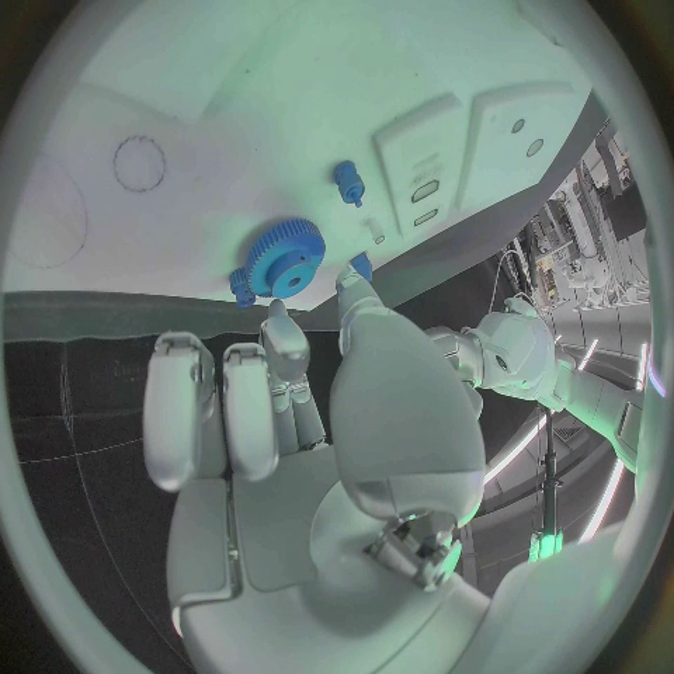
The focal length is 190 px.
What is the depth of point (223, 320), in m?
0.215
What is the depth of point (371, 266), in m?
0.202
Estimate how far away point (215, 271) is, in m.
0.129
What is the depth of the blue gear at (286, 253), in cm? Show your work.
Real size ≈ 5.7 cm
Edges: (264, 296), (305, 220)
Size in the image = √((305 - 264)² + (296 - 220)²) = 86 px
Depth = focal length · real size / size in the image = 190 · 5.7 / 86 = 12.6 cm
